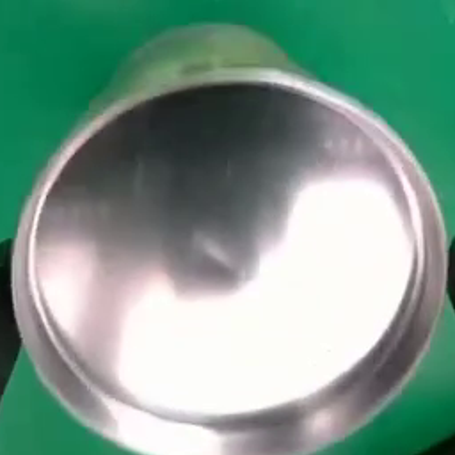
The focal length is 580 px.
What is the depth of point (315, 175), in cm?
10.3
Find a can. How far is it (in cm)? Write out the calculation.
Position in the image: (231, 242)
Edge pixels: (110, 438), (349, 98)
Span in pixels = √((349 − 110)² + (438 − 98)²) = 416 px
Real span ≈ 7.4 cm
Depth = focal length × real span / span in pixels = 580 × 7.4 / 416 = 10.3 cm
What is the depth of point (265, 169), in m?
0.103
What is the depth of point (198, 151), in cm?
10.2
